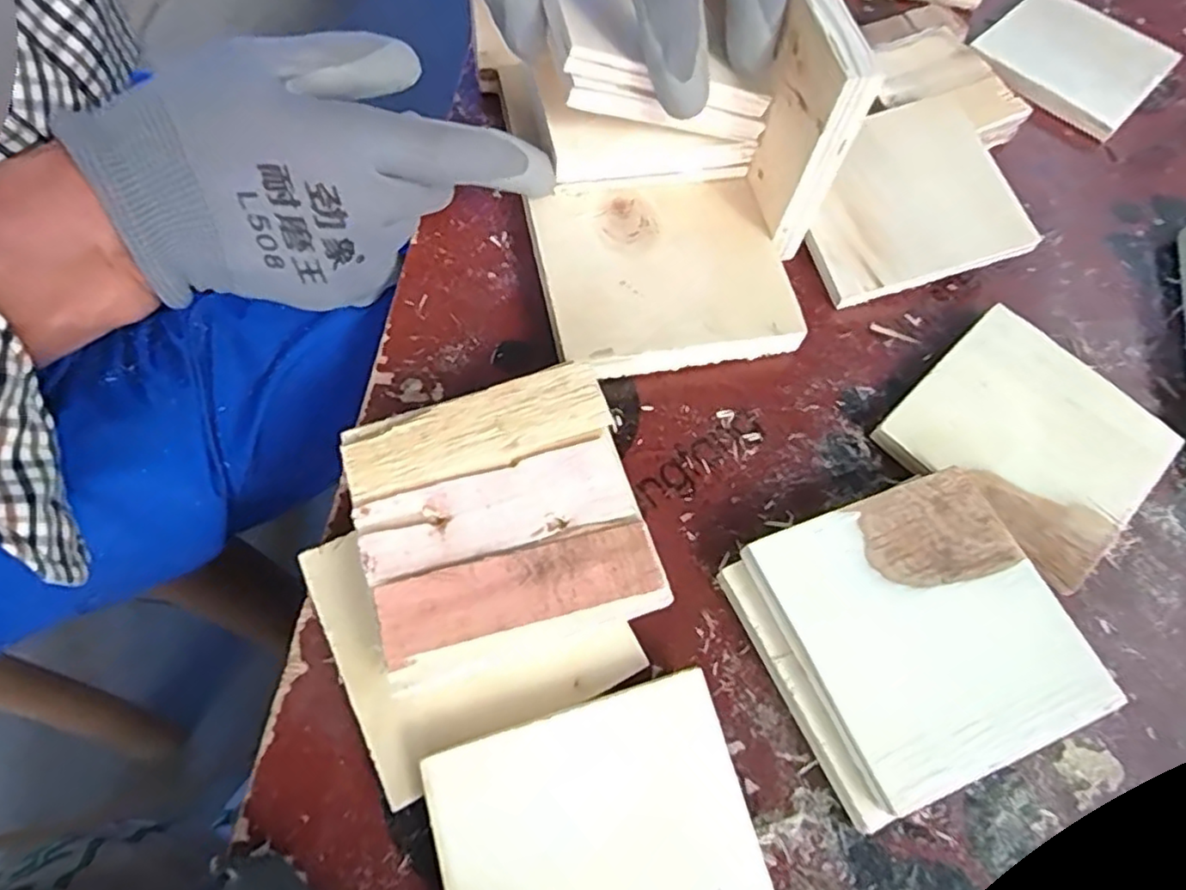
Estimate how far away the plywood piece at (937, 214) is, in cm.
30.4
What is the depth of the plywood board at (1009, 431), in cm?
26.9
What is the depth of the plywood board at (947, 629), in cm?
22.2
